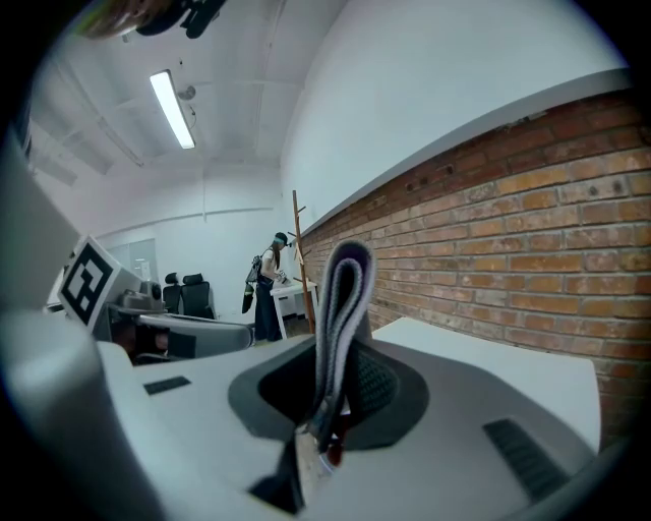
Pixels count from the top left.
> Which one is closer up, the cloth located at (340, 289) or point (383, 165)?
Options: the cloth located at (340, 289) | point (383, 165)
the cloth located at (340, 289)
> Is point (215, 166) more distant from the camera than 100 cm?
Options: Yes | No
Yes
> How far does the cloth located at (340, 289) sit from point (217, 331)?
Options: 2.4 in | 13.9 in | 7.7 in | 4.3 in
4.3 in
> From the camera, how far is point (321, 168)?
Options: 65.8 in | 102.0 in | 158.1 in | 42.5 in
42.5 in
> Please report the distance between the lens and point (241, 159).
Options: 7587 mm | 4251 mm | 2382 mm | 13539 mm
2382 mm
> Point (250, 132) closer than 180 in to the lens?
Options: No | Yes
Yes
